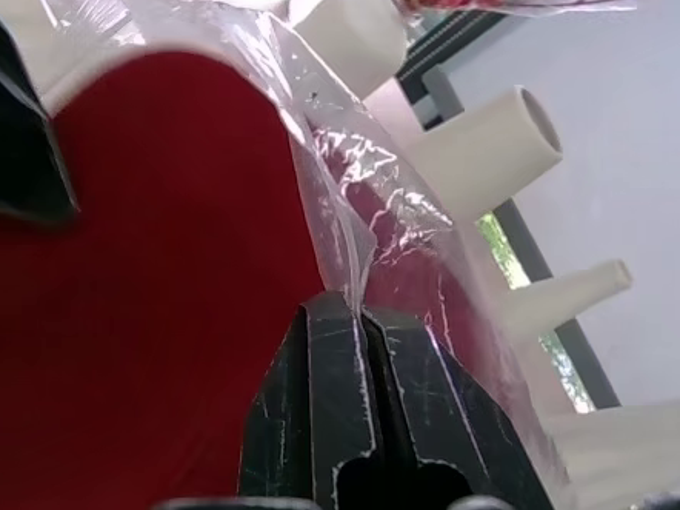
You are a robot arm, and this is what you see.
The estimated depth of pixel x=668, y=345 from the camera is 0.655 meters.
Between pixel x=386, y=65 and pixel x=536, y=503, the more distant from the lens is pixel x=386, y=65.
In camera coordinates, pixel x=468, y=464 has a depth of 0.062 meters.
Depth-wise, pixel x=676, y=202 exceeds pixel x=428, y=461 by 0.589 meters.
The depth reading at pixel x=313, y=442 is 0.062 meters.
